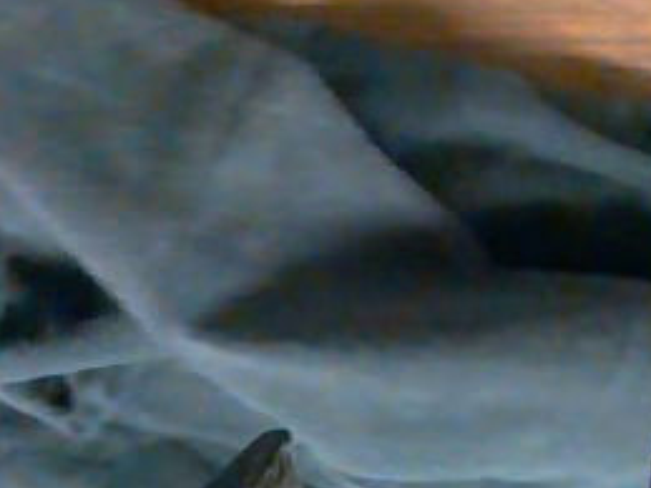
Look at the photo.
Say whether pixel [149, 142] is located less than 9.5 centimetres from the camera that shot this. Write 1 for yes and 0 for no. 0
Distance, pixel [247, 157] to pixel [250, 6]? 51 millimetres
